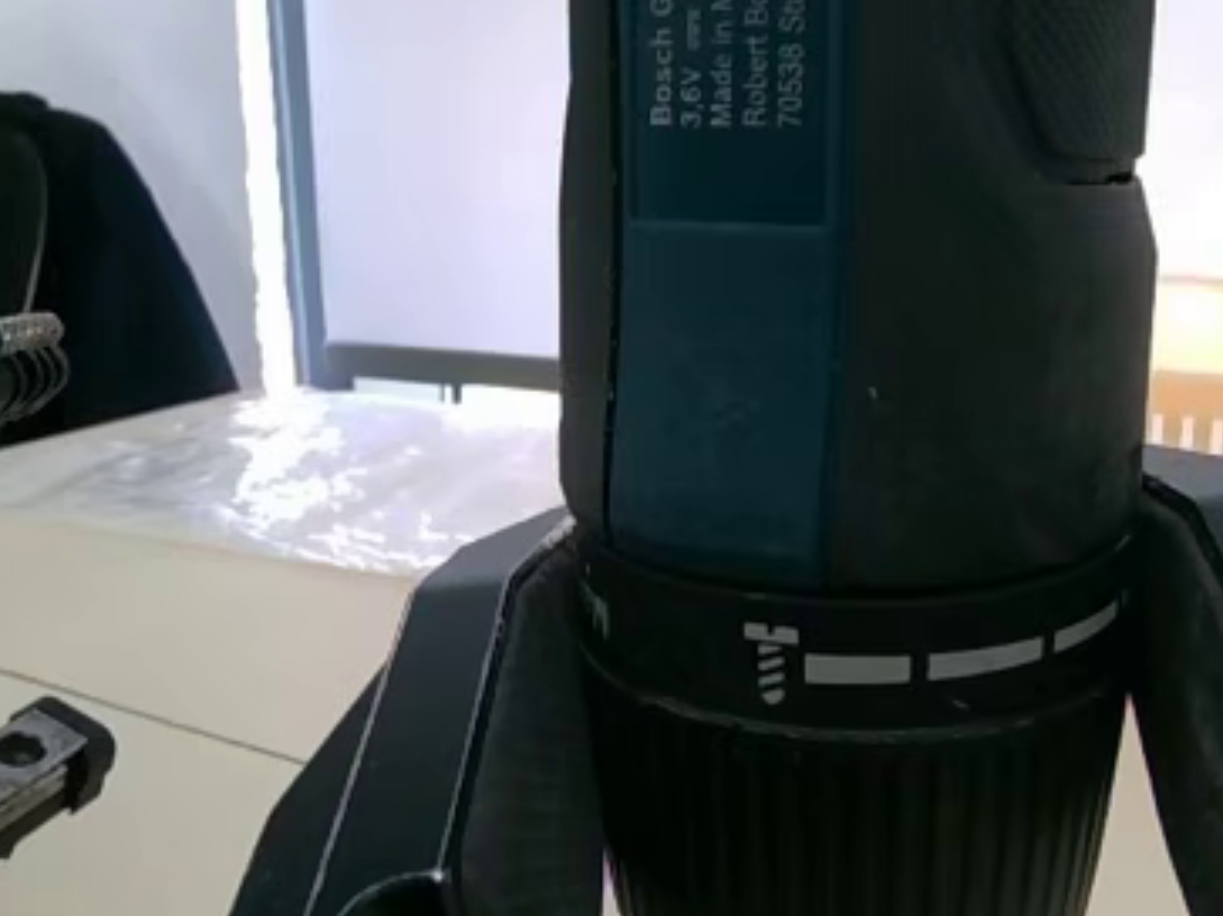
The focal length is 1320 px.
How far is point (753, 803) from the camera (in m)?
0.084
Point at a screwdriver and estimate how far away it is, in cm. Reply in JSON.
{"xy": [864, 153], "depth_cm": 7.1}
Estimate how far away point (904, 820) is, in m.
0.082
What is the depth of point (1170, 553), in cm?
8.2
